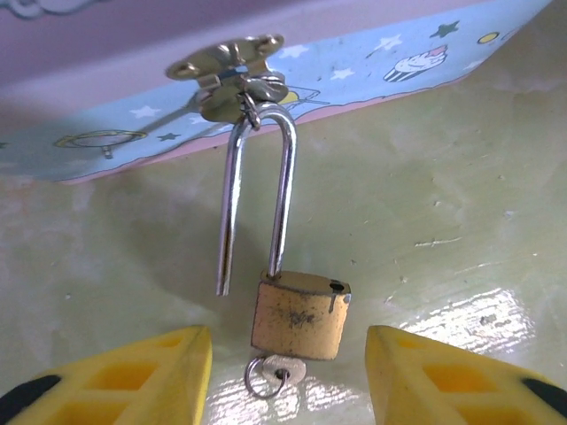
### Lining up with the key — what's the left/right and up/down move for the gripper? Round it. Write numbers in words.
zero centimetres to the left, four centimetres down

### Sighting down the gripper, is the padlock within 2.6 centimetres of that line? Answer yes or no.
yes

